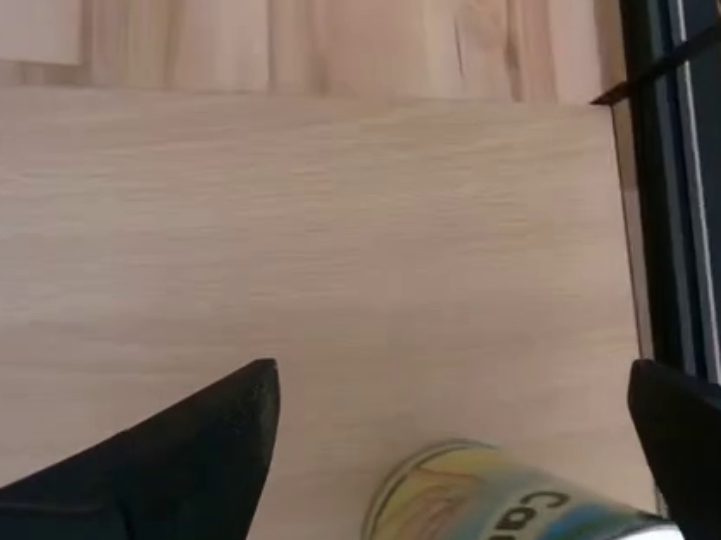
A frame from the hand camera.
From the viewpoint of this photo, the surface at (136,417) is 6.9 inches away.
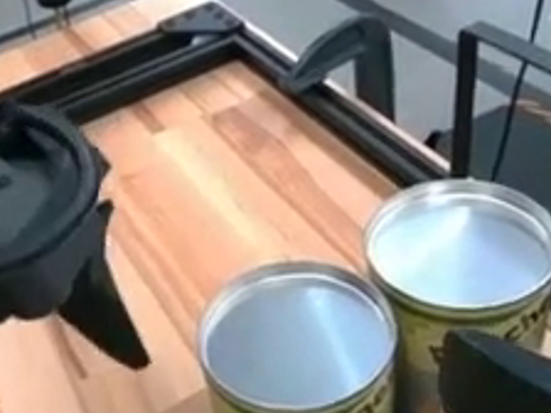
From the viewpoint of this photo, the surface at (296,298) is 11.8 inches away.
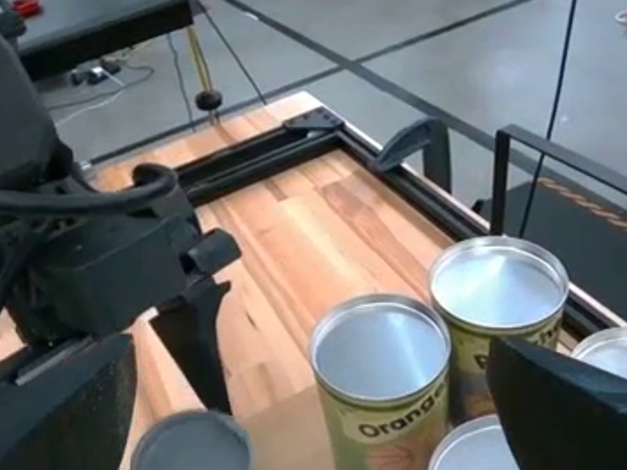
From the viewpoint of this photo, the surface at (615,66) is 105.0 inches away.
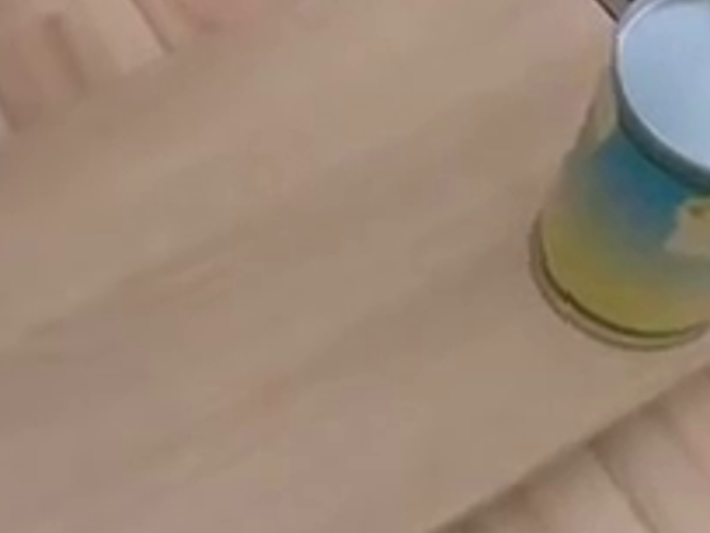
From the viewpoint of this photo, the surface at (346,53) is 16.7 inches away.
